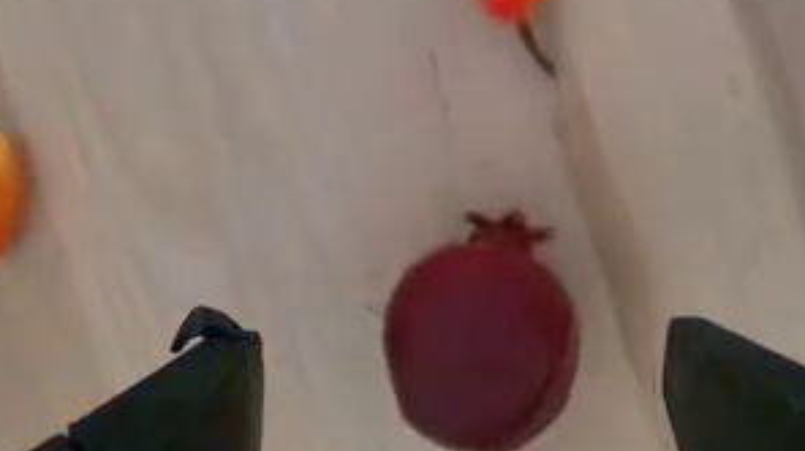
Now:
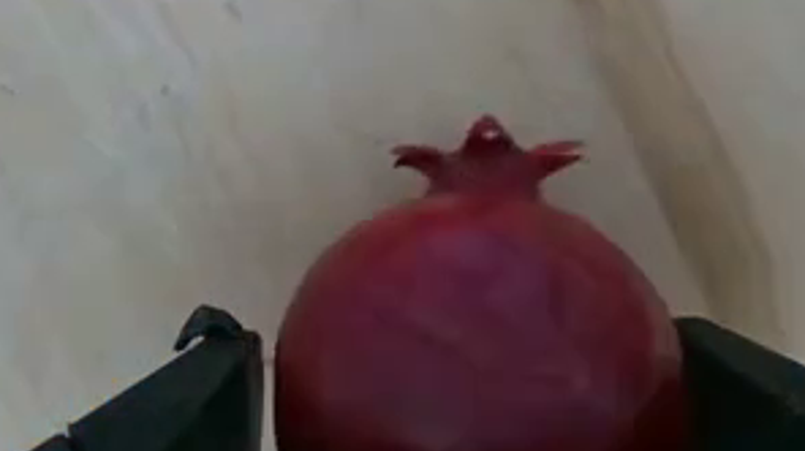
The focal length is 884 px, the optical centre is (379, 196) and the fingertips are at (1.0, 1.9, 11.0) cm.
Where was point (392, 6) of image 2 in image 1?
[463, 125]
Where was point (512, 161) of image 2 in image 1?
[521, 234]
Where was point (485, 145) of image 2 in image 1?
[511, 224]
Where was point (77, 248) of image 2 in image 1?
[277, 233]
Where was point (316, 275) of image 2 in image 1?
[413, 272]
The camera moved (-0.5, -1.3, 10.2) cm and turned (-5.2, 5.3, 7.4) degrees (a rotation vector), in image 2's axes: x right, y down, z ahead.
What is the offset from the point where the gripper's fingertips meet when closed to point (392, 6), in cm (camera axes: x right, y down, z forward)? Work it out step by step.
Match in image 1: (463, 125)
Lens distortion: small, but the shift is too small to rely on once the turn is undone
Depth ≈ 11.2 cm
Right of the camera = (x - centre x) × depth / focal length = (392 - 379) × 11.2 / 884 = 0.2 cm
Down from the camera = (y - centre y) × depth / focal length = (6 - 196) × 11.2 / 884 = -2.4 cm
From the fingertips = (right, down, depth) - fingertips = (0.2, -2.4, 11.2) - (1.0, 1.9, 11.0) = (-0.8, -4.3, 0.2) cm
Would closing now pinch that exact spot? no
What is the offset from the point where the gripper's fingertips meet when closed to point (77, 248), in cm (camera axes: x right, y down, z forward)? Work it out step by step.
Match in image 1: (277, 233)
Lens distortion: small
Without the rotation = (277, 233) rotated by (5.2, -5.3, -7.4) degrees = (194, 171)
Parallax in x = 194 - 77 = 117 px
Pixels from centre = 194 - 379 = -185 px
Depth = (focal length × move right - pixels from centre × move ahead) / parallax = (884 × (-0.5) - (-185) × 10.2) / 117 = (-442 - (-1887)) / 117 = 1445 / 117 = 12.4 cm
Right of the camera = (x - centre x) × depth / focal length = (77 - 379) × 12.4 / 884 = -4.2 cm
Down from the camera = (y - centre y) × depth / focal length = (248 - 196) × 12.4 / 884 = 0.7 cm
From the fingertips = (right, down, depth) - fingertips = (-4.2, 0.7, 12.4) - (1.0, 1.9, 11.0) = (-5.2, -1.2, 1.4) cm
Would closing now pinch that exact spot? no
